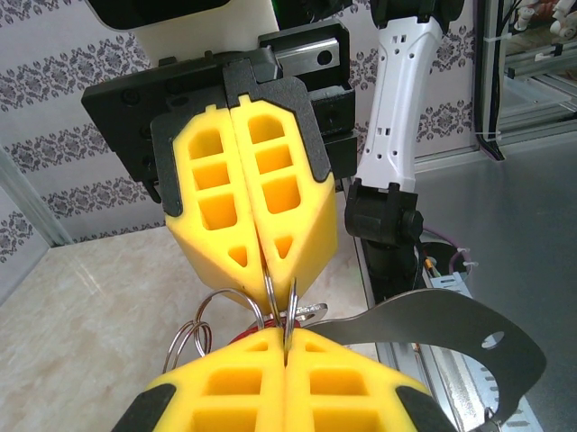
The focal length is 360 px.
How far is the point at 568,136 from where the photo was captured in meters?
0.669

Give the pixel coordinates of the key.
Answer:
[245, 336]

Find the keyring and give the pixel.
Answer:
[228,292]

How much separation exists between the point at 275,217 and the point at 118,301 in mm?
611

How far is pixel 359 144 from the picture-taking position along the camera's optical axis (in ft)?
2.386

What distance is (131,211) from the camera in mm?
862

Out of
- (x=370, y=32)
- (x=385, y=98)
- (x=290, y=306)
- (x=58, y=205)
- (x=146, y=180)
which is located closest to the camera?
(x=290, y=306)

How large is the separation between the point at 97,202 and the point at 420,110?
0.755 m

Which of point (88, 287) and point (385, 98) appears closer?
point (385, 98)

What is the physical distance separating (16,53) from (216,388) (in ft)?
2.761

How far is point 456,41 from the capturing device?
614 mm

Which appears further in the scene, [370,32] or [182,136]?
[370,32]

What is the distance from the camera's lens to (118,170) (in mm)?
801

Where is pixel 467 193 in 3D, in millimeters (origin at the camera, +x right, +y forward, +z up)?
(321, 611, 45)

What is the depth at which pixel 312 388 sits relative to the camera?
0.240ft

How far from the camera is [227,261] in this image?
95mm

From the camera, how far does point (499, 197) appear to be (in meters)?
0.581

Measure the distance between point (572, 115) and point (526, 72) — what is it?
11.80 inches

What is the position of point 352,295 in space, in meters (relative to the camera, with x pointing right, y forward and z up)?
(0.097, 0.497, -0.107)
